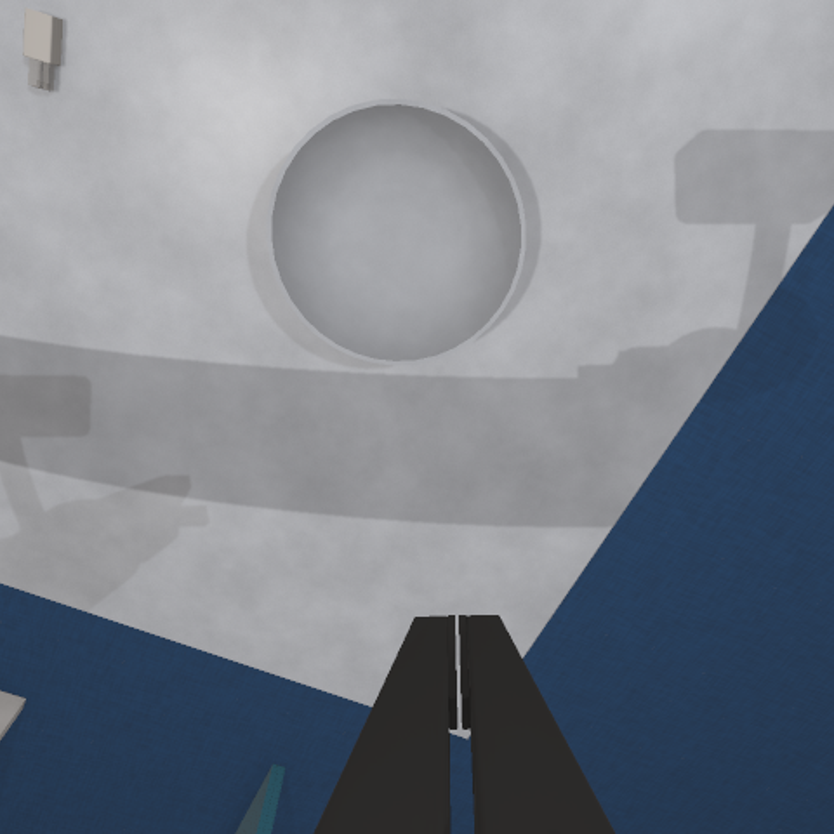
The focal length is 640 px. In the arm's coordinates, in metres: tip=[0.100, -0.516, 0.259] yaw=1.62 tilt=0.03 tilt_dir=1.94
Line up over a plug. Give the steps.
Plug: at (42, 47)
Spot straight below the gripper: (432, 288)
Offset right in the picture ≈ -0.222 m
Offset up in the picture ≈ 0.151 m
Picture right, in the arm's axes = (cos(yaw), sin(yaw)) = (cos(1.62), sin(1.62)) = (-0.049, 0.999)
Picture up, in the arm's axes = (-sin(yaw), cos(yaw)) = (-0.999, -0.049)
Move = offset right × picture right + offset up × picture up = -0.222 × (-0.049, 0.999) + 0.151 × (-0.999, -0.049) = (-0.140, -0.229) m
Target = tip + move = (0.100, -0.516) + (-0.140, -0.229) = (-0.040, -0.745) m
Length of the move = √((-0.140)² + (-0.229)²) = 0.268 m
Lined up before moving (within 0.02 m)? 0.268 ≥ 0.02, so no
